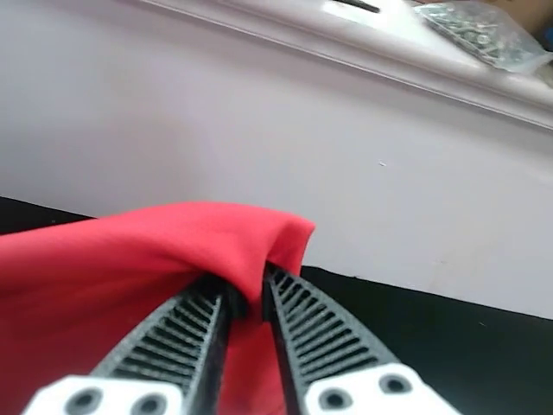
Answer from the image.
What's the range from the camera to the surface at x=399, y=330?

40.7 centimeters

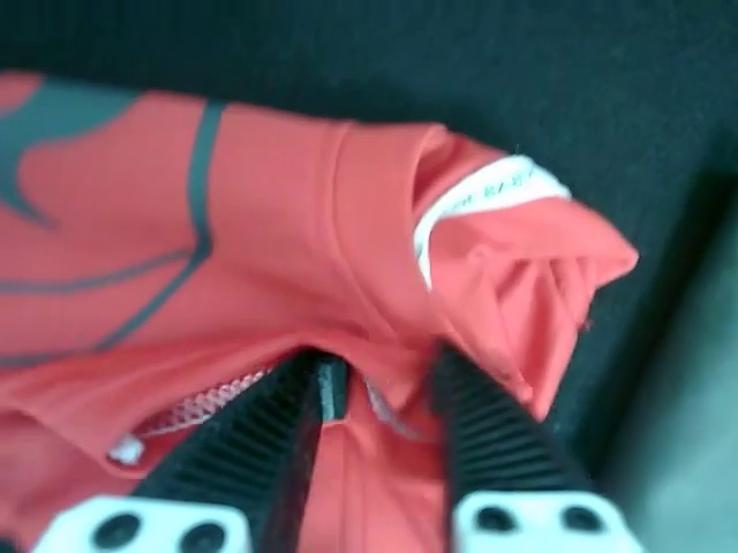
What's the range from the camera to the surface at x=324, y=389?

12.1 centimeters

